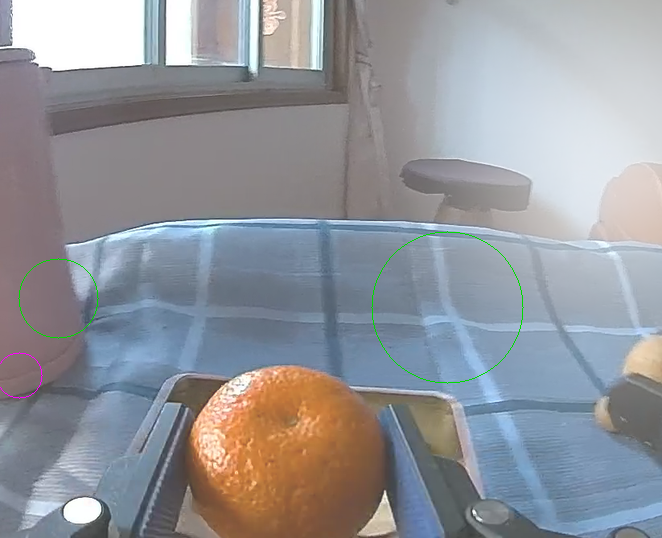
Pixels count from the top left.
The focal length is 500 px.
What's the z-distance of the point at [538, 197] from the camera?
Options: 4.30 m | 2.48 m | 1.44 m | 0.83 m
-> 2.48 m
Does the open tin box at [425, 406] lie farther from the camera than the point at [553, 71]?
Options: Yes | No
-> No
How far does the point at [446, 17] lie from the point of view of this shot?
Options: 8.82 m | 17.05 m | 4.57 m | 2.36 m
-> 2.36 m
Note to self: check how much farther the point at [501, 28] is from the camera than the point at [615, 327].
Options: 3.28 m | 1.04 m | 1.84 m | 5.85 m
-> 1.84 m
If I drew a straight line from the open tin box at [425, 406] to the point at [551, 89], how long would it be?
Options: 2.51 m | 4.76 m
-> 2.51 m
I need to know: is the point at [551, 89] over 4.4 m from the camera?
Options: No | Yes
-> No
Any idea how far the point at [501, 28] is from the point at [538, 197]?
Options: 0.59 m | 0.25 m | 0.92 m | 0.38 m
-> 0.92 m
